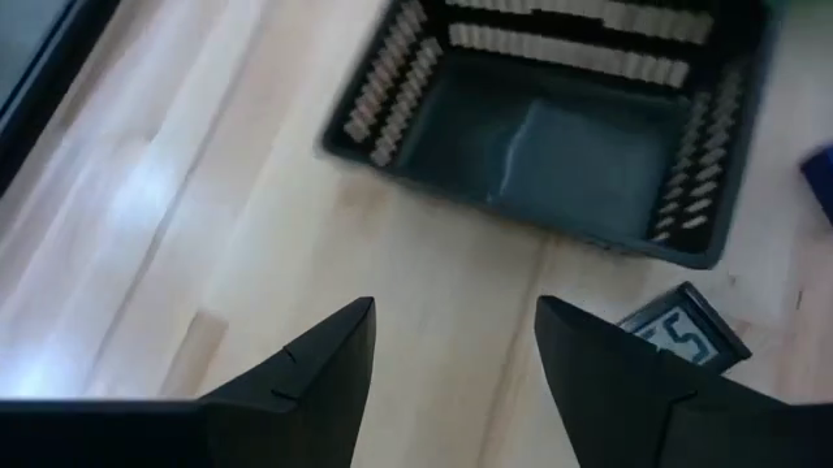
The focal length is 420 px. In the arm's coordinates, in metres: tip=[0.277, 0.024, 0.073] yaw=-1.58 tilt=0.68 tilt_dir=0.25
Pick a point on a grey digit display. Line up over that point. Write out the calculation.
Grey digit display: at (669, 332)
Spot straight below the gripper: (482, 336)
Gap right in the picture ≈ 0.075 m
Gap up in the picture ≈ 0.000 m
Picture right, in the arm's axes = (cos(yaw), sin(yaw)) = (cos(-1.58), sin(-1.58)) = (-0.009, -1.000)
Picture up, in the arm's axes = (-sin(yaw), cos(yaw)) = (1.000, -0.009)
Move = gap right · picture right + gap up · picture up = 0.075 · (-0.009, -1.000) + 0.000 · (1.000, -0.009) = (-0.001, -0.075) m
New position = tip + move = (0.277, 0.024) + (-0.001, -0.075) = (0.276, -0.051) m
Distance to move = √((-0.001)² + (-0.075)²) = 0.075 m
Lined up before moving (within 0.02 m)? 0.075 ≥ 0.02, so no
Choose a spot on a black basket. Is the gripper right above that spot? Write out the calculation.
Black basket: at (560, 109)
Spot straight below the gripper: (482, 336)
Gap right in the picture ≈ 0.044 m
Gap up in the picture ≈ 0.111 m
Picture right, in the arm's axes = (cos(yaw), sin(yaw)) = (cos(-1.58), sin(-1.58)) = (-0.009, -1.000)
Picture up, in the arm's axes = (-sin(yaw), cos(yaw)) = (1.000, -0.009)
Move = gap right · picture right + gap up · picture up = 0.044 · (-0.009, -1.000) + 0.111 · (1.000, -0.009) = (0.111, -0.045) m
New position = tip + move = (0.277, 0.024) + (0.111, -0.045) = (0.388, -0.021) m
Distance to move = √(0.111² + (-0.045)²) = 0.120 m
Lined up (within 0.02 m)? 0.120 ≥ 0.02, so no
